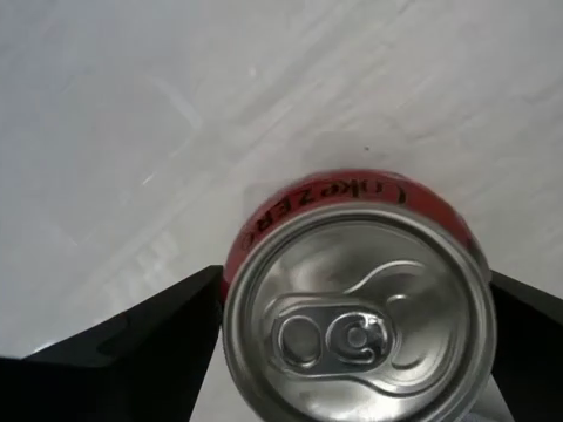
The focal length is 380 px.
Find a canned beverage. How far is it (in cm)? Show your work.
Location: (361, 317)
Opposite edges: (224, 295), (489, 295)
Span in the image = 489 − 224 = 265 px
Actual span ≈ 5.6 cm
Depth = focal length × actual span / span in the image = 380 × 5.6 / 265 = 8.0 cm
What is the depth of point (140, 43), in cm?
19.0
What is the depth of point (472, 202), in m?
0.192
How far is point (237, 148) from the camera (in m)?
0.195
